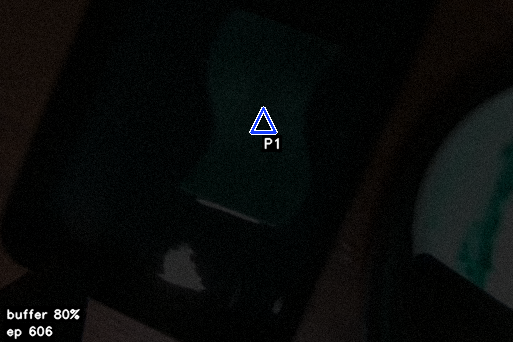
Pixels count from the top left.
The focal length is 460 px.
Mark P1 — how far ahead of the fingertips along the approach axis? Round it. 7 inches along the approach axis.
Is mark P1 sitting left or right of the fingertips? Going by the photo, right.
